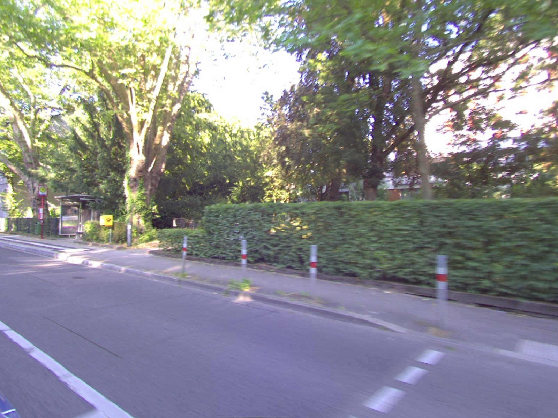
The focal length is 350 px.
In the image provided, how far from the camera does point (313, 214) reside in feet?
27.2

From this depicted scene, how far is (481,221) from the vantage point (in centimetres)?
618

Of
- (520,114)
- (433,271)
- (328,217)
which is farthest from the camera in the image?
(520,114)

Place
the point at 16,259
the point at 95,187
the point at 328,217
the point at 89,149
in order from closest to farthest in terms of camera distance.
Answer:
the point at 328,217
the point at 16,259
the point at 89,149
the point at 95,187

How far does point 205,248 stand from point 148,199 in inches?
289

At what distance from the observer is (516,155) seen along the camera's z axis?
14.7m

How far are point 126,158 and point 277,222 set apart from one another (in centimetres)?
1303

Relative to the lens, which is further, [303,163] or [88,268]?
[303,163]

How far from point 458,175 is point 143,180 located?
13965 millimetres

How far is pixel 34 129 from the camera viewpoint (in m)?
22.6

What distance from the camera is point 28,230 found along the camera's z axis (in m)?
22.0

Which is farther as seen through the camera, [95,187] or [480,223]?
[95,187]

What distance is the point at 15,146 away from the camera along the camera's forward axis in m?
25.3

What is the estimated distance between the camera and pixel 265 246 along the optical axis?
30.1 feet

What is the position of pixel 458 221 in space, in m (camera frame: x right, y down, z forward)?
(3.20, 0.21, 6.47)

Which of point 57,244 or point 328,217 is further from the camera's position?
point 57,244

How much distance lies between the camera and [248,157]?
1168 inches

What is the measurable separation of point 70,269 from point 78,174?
933 centimetres

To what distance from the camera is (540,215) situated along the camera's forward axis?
5782mm

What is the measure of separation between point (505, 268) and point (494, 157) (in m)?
9.97

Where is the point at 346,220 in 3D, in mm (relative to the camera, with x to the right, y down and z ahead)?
(1458, 244, 7678)

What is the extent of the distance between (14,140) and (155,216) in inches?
747

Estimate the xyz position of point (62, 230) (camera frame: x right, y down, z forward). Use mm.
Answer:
(-12371, 1214, 19084)
